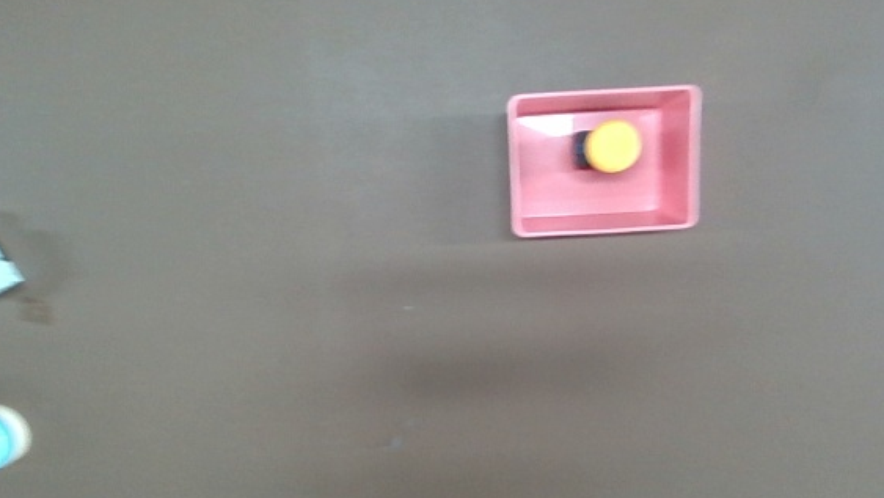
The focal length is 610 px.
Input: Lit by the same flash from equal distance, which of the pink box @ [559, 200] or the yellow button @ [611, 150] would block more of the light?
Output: the pink box
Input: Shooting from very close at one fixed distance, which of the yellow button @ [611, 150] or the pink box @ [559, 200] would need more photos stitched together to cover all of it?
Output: the pink box
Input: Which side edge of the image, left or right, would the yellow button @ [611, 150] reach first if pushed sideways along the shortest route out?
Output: right
